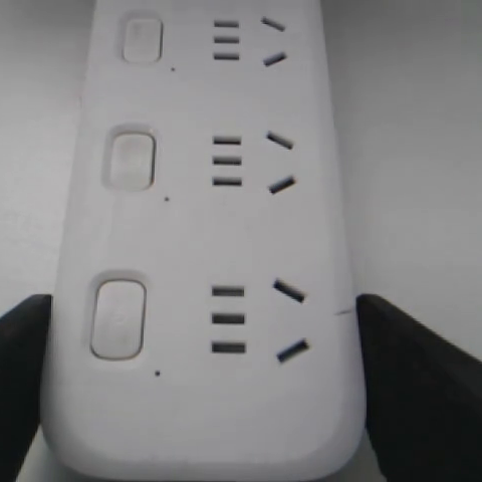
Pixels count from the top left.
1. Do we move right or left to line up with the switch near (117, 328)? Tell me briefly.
Left, that's it.
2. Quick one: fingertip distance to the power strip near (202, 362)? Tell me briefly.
approx 0.013 m
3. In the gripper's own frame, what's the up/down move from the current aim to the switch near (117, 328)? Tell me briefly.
Estimate: 0.010 m up.
